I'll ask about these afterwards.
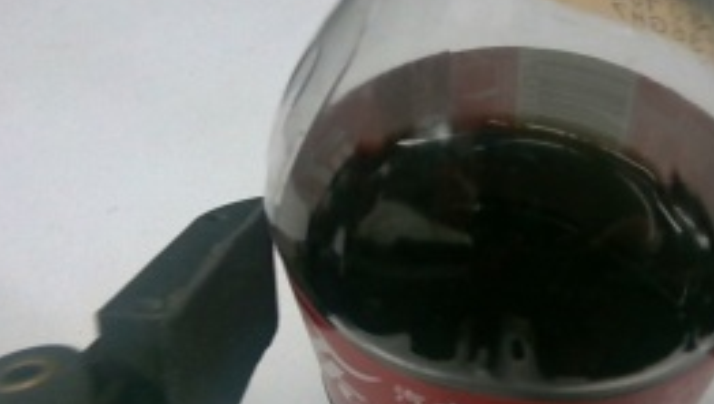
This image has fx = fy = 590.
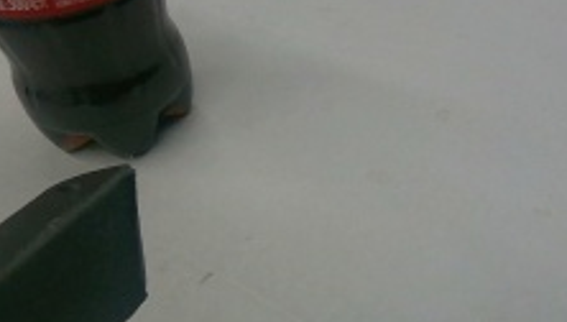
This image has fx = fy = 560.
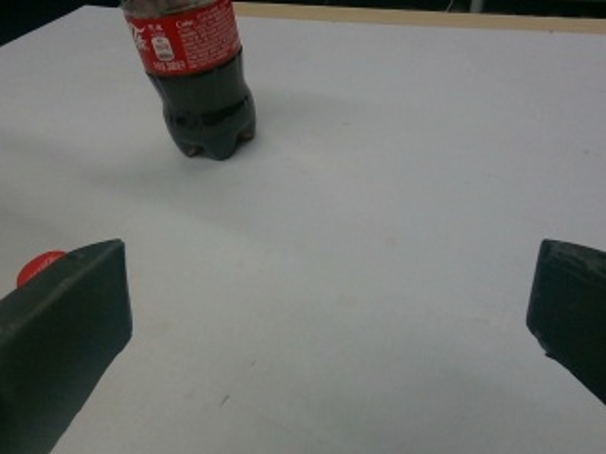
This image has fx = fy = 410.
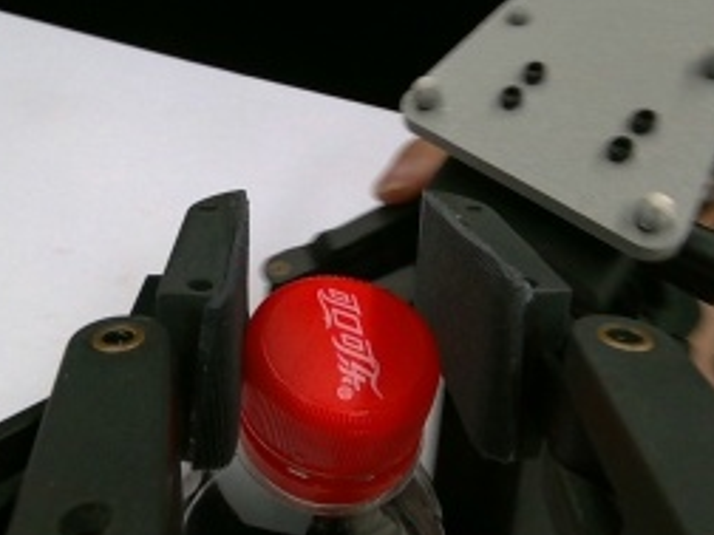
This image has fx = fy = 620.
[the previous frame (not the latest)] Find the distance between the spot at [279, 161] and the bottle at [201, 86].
Around 68 millimeters.
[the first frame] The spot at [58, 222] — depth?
224 millimeters from the camera.
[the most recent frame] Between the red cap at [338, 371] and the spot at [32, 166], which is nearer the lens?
The red cap at [338, 371], it seems.
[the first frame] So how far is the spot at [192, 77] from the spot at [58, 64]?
It's about 71 millimeters.
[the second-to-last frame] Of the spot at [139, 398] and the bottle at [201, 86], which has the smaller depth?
The spot at [139, 398] sits closer.
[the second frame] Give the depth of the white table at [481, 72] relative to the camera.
Approximately 235 millimeters.
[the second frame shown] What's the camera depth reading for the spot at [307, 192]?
About 201 millimeters.
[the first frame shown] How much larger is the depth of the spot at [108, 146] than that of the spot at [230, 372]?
Roughly 170 millimeters.
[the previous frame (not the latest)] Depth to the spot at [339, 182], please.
It's roughly 253 millimeters from the lens.
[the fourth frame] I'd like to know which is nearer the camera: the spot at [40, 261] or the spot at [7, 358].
The spot at [7, 358] sits closer.
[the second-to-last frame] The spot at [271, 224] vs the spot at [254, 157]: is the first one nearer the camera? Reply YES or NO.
YES
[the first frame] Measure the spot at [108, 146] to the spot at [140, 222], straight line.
I'd say 51 millimeters.
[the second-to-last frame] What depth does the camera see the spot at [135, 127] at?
328 millimeters.
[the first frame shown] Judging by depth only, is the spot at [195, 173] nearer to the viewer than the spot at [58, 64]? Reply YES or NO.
YES
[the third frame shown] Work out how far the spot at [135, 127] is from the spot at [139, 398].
The distance is about 228 millimeters.
